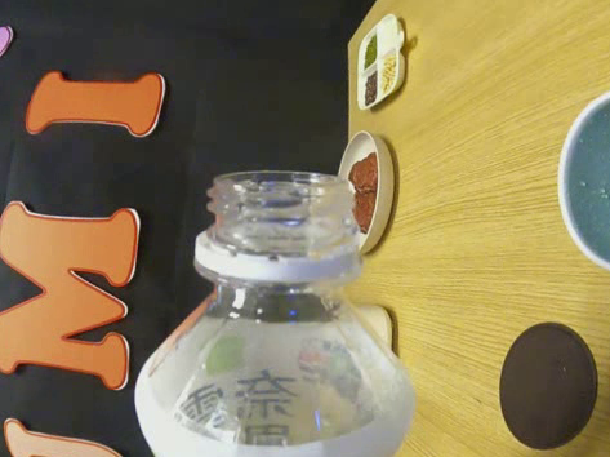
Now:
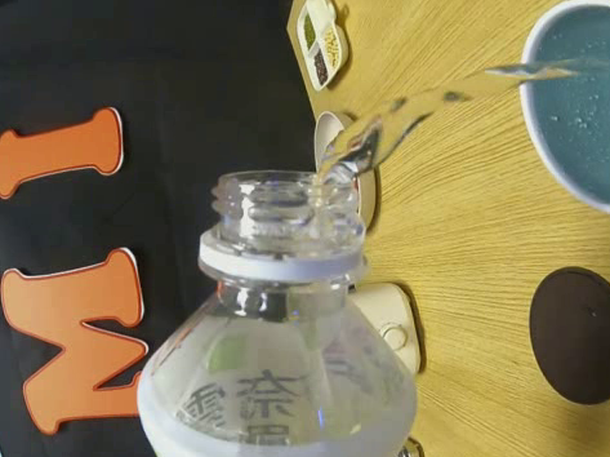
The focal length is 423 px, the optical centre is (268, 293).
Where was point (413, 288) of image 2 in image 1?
[399, 316]
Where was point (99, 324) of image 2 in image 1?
[87, 276]
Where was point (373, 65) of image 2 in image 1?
[423, 99]
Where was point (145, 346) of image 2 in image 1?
[125, 309]
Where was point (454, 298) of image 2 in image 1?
[437, 332]
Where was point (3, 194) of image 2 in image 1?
[31, 129]
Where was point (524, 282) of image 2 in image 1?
[507, 328]
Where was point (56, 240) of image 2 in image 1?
[68, 185]
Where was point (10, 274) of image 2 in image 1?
[15, 206]
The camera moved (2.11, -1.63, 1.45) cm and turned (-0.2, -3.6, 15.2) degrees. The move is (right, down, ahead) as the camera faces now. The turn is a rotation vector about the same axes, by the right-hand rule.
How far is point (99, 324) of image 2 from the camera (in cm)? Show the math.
Match in image 1: (87, 276)
Lens distortion: too large to triangulate
Estimated depth ≈ 74.0 cm
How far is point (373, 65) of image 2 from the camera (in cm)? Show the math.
Match in image 1: (423, 99)
Lens distortion: too large to triangulate
Estimated depth ≈ 46.4 cm
